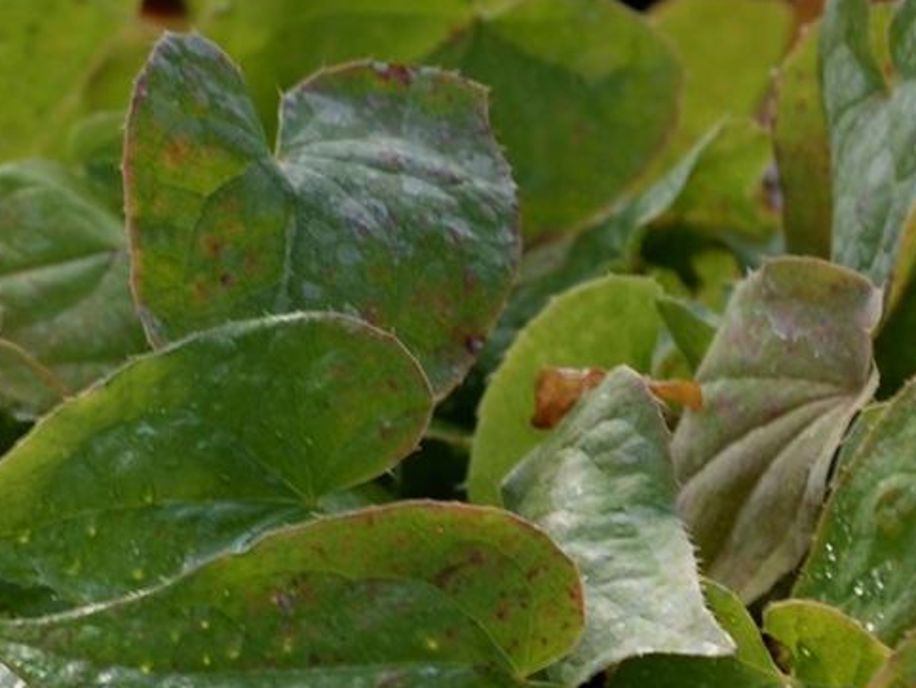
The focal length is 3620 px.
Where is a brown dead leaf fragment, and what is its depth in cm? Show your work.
Location: (584, 381)
Endpoints: (533, 394), (700, 390)
Size in pixels = √((700 − 533)² + (394 − 390)²) = 167 px
True size ≈ 1.8 cm
Distance from the camera = focal length × true size ÷ size in pixels = 3620 × 1.8 ÷ 167 = 39.0 cm
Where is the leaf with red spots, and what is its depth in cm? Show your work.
Location: (318, 202)
Endpoints: (128, 164), (515, 246)
Size in pixels = √((515 − 128)² + (246 − 164)²) = 396 px
True size ≈ 4.0 cm
Distance from the camera = focal length × true size ÷ size in pixels = 3620 × 4.0 ÷ 396 = 36.6 cm
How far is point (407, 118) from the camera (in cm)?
38.2
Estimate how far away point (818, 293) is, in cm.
36.7
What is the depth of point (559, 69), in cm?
45.2
